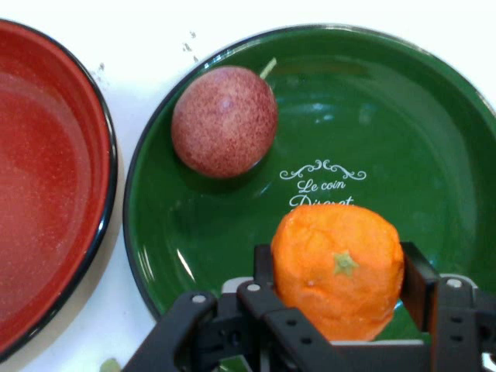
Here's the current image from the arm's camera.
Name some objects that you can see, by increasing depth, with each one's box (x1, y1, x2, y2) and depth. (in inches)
1. green plate: [124, 26, 496, 317]; 11.9 in
2. red plate: [0, 20, 117, 360]; 12.3 in

